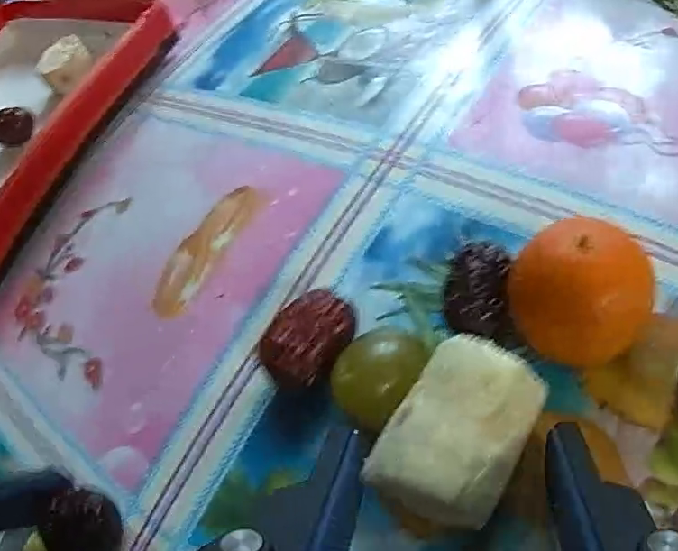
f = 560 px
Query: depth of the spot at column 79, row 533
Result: 13.5 cm
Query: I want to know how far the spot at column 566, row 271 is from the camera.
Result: 11.3 cm
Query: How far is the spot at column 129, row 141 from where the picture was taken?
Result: 23.9 cm
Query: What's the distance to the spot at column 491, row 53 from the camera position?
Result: 20.0 cm
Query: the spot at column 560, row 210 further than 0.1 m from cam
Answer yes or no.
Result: yes
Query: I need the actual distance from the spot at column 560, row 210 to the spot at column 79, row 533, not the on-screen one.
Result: 17.0 cm
